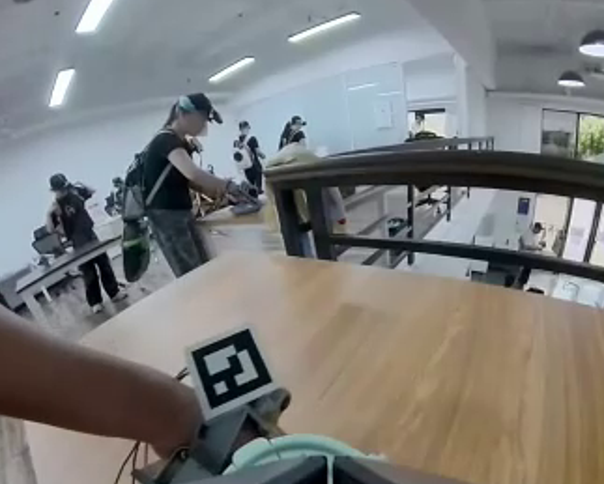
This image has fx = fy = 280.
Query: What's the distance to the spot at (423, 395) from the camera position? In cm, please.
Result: 30.7 centimeters
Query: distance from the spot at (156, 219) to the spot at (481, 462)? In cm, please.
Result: 182.4 centimeters
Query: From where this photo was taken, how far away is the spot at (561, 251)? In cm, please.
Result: 550.5 centimeters
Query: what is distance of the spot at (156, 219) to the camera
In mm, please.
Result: 1642 millimeters
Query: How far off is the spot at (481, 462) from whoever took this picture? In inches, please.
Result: 7.9 inches
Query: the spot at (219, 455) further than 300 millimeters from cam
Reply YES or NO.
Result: NO
